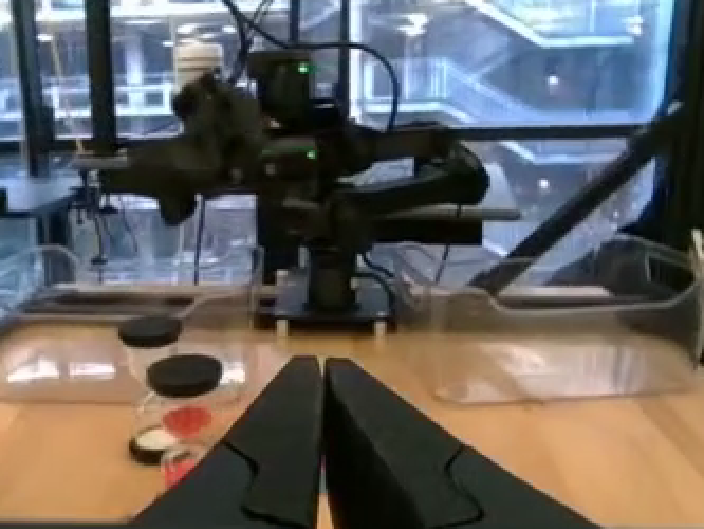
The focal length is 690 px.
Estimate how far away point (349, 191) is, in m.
0.730
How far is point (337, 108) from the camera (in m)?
0.703
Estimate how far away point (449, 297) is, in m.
0.575
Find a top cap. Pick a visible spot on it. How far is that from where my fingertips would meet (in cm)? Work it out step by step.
Where the fingertips would meet: pixel (315, 387), depth ≈ 11.0 cm
Top cap: pixel (149, 333), depth ≈ 48.2 cm
Forward = object depth − fingertip depth = 48.2 − 11.0 = 37.2 cm
Right of the fingertips ≈ -8.2 cm
Down from the fingertips ≈ 2.7 cm
Total distance = √(forward² + right² + down²) = √(37.2² + (-8.2)² + 2.7²) = 38.2 cm
